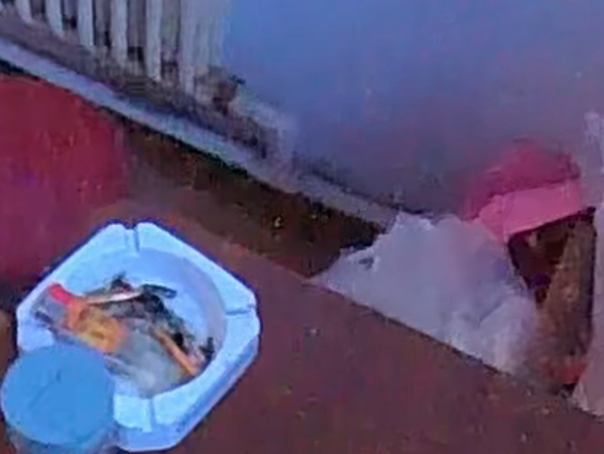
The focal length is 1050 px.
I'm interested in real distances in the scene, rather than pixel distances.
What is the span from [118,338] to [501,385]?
205 millimetres

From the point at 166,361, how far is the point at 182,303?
0.114 ft

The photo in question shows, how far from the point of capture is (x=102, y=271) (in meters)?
0.563

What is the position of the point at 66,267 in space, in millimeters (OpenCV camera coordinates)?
(-126, 22, 556)

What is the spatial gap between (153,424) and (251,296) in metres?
0.088

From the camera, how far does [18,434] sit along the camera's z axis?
0.443m

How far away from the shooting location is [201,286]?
55.9 cm

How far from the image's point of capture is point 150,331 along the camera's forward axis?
0.552m

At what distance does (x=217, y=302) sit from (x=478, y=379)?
0.146 metres

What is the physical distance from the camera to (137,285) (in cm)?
56.4

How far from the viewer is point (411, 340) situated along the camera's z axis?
58.6 cm

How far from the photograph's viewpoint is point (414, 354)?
22.79 inches

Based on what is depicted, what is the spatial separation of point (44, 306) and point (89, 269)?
0.041m

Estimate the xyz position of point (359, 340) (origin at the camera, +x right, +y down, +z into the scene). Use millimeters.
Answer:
(32, 62, 580)

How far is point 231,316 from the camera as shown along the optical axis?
1.806 ft

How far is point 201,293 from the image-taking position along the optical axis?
0.558 metres

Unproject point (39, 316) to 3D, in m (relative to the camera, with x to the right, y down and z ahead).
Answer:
(-0.133, 0.046, 0.525)
